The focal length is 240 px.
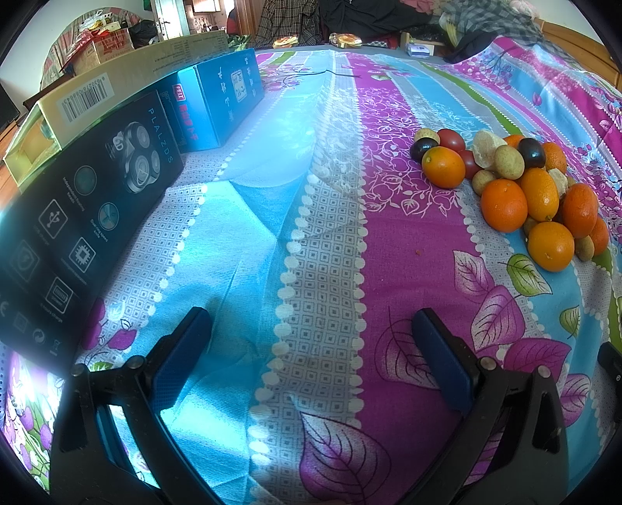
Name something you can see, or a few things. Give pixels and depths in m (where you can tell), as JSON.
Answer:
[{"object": "black shaver box", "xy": [78, 217]}, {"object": "long cardboard box", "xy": [116, 81]}, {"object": "blue box", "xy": [218, 104], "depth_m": 0.161}]

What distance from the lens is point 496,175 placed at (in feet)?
0.39

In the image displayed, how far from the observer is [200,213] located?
12.9cm

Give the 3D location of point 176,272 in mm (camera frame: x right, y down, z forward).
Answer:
(-66, 11, 109)

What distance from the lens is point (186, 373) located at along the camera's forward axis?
7.3cm

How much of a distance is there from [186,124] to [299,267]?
15.2 cm

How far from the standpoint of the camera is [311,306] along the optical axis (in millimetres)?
99

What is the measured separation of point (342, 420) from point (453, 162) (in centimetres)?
15.7

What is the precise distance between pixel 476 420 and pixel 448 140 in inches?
7.76

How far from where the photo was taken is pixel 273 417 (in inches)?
2.80

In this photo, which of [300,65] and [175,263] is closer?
[175,263]

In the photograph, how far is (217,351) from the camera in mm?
87

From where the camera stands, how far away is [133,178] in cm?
11.1

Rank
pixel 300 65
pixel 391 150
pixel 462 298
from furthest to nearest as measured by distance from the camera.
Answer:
pixel 300 65, pixel 391 150, pixel 462 298

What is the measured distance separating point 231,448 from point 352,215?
0.12 meters

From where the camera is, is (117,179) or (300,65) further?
(300,65)

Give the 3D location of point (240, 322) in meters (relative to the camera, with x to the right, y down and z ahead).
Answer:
(-0.028, 0.030, 0.094)

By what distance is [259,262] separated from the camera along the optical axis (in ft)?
0.36
